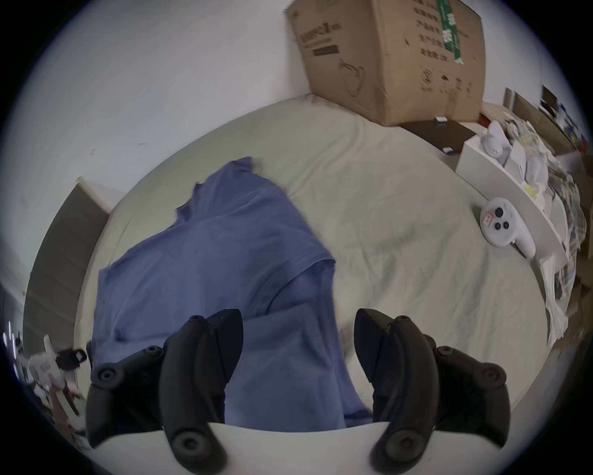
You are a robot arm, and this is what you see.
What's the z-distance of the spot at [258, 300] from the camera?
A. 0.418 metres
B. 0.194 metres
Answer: B. 0.194 metres
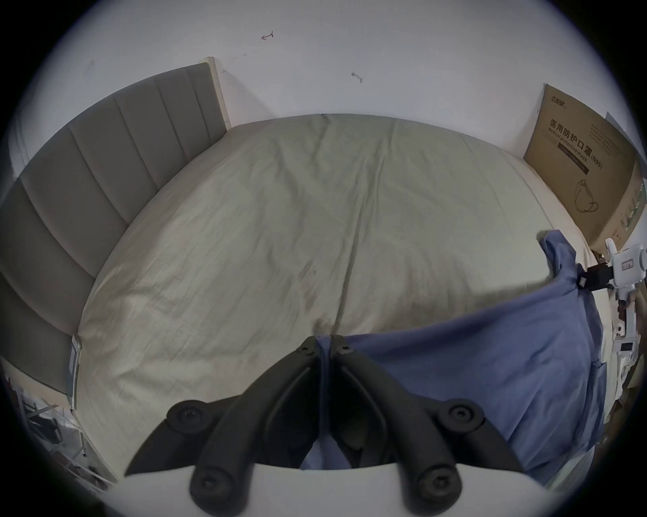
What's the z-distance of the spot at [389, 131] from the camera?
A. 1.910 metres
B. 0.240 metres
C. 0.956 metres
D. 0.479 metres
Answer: D. 0.479 metres
